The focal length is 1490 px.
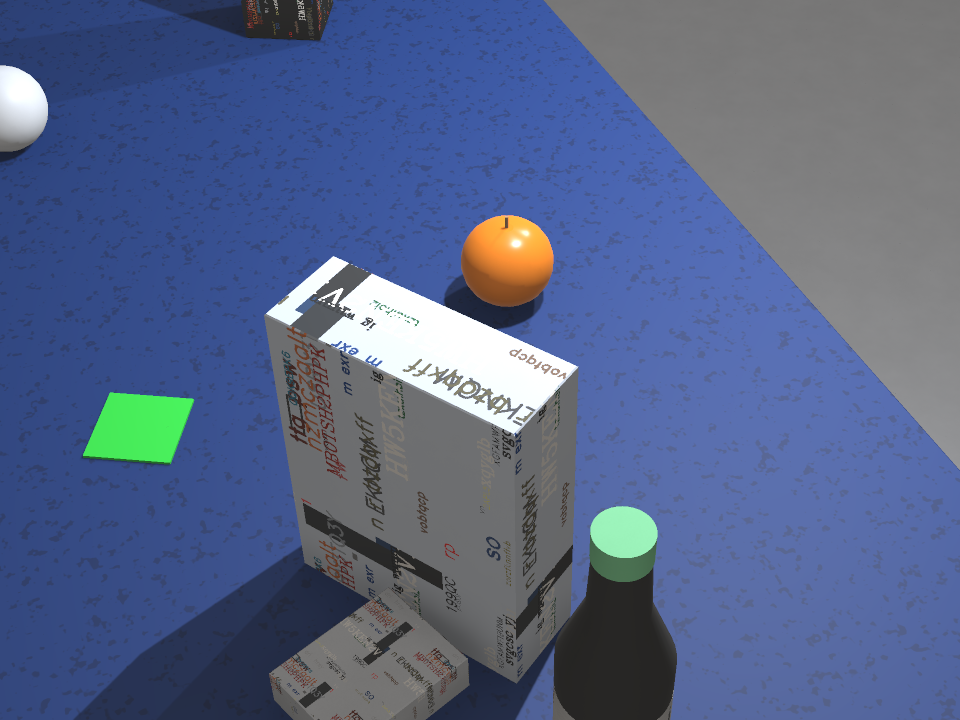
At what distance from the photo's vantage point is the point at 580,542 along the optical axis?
959 millimetres

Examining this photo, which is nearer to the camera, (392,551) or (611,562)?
(611,562)

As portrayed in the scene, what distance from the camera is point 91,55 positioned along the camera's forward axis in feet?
4.575

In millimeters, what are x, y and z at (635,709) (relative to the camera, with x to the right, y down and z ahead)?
(74, 167, 712)

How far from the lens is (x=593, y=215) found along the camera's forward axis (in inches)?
47.37

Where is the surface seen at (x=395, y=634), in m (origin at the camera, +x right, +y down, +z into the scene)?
(-0.050, 0.161, 0.875)

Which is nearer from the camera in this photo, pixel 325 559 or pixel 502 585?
pixel 502 585

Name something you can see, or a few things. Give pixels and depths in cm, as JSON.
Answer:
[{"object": "bottle", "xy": [616, 630], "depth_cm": 69.1}, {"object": "tile", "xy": [139, 428], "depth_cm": 103.9}]

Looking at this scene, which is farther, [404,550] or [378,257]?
[378,257]

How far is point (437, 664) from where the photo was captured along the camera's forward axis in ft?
2.819

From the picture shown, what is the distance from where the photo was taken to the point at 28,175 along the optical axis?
4.133ft

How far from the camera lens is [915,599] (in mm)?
920

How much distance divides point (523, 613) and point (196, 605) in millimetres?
218

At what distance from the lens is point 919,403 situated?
6.886 ft

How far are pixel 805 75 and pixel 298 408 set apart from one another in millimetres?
2061

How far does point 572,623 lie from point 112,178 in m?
0.702

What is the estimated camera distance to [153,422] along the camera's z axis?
1.043 meters

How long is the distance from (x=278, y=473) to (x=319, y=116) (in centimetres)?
42.2
